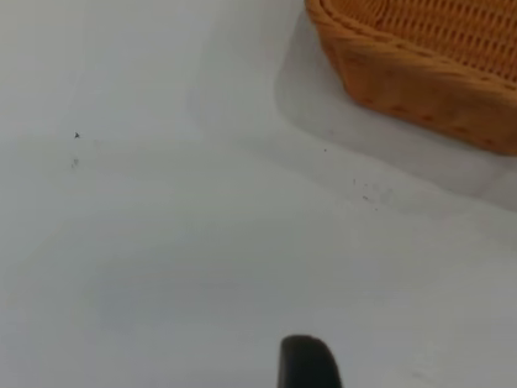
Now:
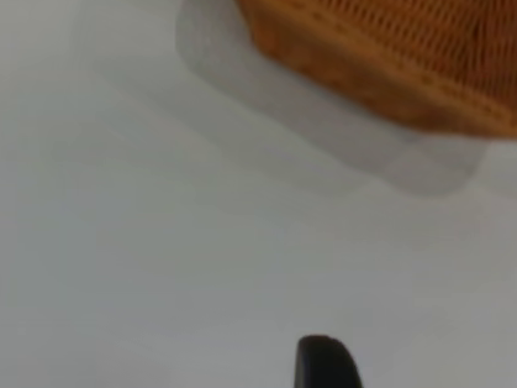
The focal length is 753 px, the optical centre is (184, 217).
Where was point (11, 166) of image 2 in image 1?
[139, 214]
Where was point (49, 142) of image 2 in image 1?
[171, 193]
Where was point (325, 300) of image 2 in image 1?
[443, 316]
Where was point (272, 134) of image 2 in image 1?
[372, 170]
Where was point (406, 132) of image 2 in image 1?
[504, 159]
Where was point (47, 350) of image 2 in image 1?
[180, 371]
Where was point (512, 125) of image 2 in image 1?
out of view
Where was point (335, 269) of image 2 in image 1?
[449, 287]
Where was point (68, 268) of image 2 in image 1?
[194, 298]
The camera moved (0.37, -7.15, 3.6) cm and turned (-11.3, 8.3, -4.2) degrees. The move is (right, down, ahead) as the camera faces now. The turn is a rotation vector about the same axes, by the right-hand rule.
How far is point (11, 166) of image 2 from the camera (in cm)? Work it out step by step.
Match in image 1: (139, 214)
Lens distortion: small
Without the rotation = (139, 214) rotated by (11.3, -8.3, 4.2) degrees = (31, 54)
Disparity in y = 54 − 166 = -112 px
Pixels from centre = 54 − 217 = -163 px
Depth = (focal length × move down − pixels from centre × move ahead) / disparity = (753 × (-7.15) − (-163) × 3.6) / (-112) = (-5383.95 − (-586.8)) / (-112) = -4797.15 / (-112) = 42.8 cm
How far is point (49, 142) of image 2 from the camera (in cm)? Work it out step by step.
Match in image 1: (171, 193)
Lens distortion: small
Without the rotation = (171, 193) rotated by (11.3, -8.3, 4.2) degrees = (66, 35)
Disparity in y = 35 − 142 = -107 px
Pixels from centre = 35 − 217 = -182 px
Depth = (focal length × move down − pixels from centre × move ahead) / disparity = (753 × (-7.15) − (-182) × 3.6) / (-107) = (-5383.95 − (-655.2)) / (-107) = -4728.75 / (-107) = 44.2 cm
